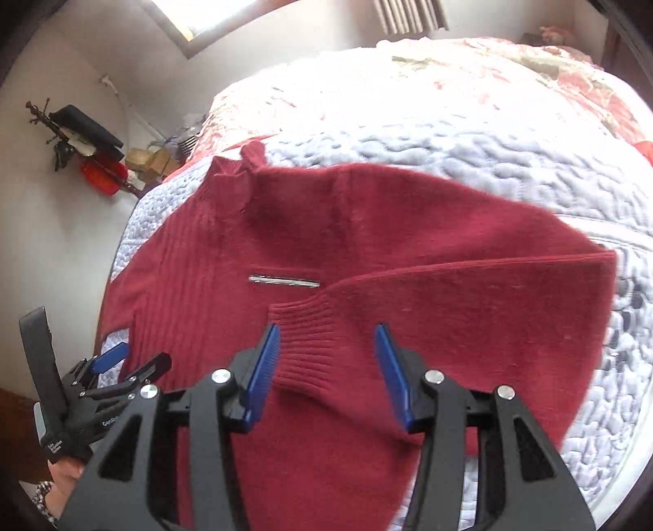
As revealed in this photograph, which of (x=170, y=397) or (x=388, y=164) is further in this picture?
(x=388, y=164)

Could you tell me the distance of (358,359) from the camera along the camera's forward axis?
18.8 centimetres

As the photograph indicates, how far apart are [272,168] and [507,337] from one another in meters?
0.25

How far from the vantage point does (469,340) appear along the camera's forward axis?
0.15 metres

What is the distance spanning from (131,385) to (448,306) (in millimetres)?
240

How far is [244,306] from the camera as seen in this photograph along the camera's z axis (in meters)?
0.26

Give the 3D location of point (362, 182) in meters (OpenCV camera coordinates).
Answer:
(0.030, -0.067, 0.196)

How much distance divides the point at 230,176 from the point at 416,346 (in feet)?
0.92

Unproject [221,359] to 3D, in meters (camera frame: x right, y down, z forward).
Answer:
(-0.120, 0.107, 0.254)

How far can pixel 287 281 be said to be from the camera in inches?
9.37

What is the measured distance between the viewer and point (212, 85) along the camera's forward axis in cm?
149.8

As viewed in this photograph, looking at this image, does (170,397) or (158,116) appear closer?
(170,397)

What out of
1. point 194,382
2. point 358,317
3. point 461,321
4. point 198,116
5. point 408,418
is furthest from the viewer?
point 198,116

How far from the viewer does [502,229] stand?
14.4 cm

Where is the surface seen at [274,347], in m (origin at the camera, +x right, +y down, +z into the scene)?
(-0.023, 0.036, 0.104)

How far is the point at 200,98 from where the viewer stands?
1.62 m

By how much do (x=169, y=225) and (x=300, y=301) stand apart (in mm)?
299

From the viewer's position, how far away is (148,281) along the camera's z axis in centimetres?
36.9

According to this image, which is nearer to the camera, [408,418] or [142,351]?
[408,418]

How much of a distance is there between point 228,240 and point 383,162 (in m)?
0.20

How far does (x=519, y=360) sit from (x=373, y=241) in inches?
5.77

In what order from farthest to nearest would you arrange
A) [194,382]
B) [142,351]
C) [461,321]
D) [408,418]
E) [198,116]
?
[198,116]
[142,351]
[194,382]
[461,321]
[408,418]

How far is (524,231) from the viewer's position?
0.13 meters
